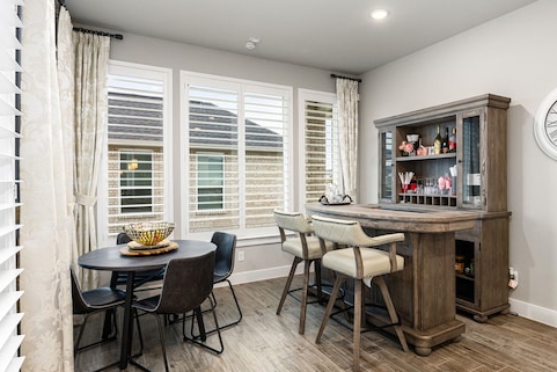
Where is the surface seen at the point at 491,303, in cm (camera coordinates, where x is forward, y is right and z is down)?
(300, 199, 109)

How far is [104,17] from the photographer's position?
3538 millimetres

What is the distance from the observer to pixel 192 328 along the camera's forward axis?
296 centimetres

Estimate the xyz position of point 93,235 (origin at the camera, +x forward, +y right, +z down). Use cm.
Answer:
(356, -181, 49)

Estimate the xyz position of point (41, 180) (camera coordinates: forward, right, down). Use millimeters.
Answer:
(1857, -1194, -31)

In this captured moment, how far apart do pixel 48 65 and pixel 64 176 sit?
23.7 inches

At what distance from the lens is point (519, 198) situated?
3065mm

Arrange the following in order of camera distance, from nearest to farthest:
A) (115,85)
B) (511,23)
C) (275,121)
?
(511,23), (115,85), (275,121)

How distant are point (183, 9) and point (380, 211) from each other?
263 centimetres

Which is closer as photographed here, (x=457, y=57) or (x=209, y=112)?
(x=457, y=57)

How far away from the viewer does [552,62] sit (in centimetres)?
278

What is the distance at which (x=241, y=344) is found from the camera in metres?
2.76

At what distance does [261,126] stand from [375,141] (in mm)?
1727

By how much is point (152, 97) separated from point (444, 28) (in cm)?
331

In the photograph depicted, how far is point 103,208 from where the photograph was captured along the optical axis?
376 centimetres

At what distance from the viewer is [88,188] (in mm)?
3574

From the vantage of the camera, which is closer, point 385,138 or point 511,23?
point 511,23

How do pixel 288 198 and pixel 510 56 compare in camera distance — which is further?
pixel 288 198

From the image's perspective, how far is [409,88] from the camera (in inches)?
170

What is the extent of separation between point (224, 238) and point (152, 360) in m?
1.18

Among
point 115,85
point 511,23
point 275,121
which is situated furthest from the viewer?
point 275,121

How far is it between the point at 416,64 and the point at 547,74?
63.6 inches

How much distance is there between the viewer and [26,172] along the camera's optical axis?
1.83 m
